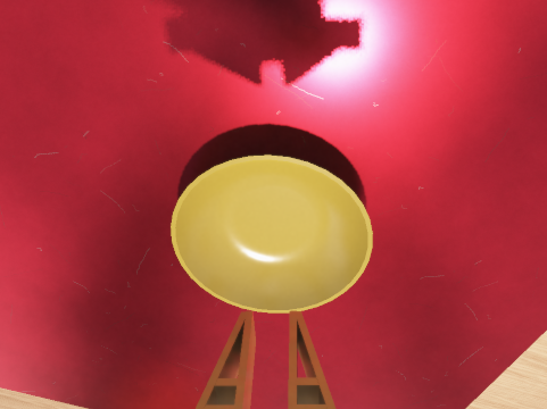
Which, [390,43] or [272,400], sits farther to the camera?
[272,400]

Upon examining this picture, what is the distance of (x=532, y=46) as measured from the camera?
0.763ft

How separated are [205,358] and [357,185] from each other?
231mm

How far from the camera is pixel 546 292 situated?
1.106 feet

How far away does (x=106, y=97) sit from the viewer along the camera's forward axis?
10.72 inches

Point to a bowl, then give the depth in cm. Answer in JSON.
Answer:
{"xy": [272, 234], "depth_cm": 32.0}

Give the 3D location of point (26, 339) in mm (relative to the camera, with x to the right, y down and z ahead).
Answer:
(-227, 123, 418)

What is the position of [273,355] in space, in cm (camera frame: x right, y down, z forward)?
(0.0, 13.7, 40.5)

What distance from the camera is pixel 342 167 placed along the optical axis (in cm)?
28.7

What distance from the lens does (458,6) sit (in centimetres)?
22.4

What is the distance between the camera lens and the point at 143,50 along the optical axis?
253 millimetres

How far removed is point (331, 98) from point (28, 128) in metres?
0.20

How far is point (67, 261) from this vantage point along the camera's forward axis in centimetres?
35.7

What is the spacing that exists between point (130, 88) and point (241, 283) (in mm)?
159

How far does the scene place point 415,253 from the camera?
0.33 metres

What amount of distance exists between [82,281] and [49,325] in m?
0.07
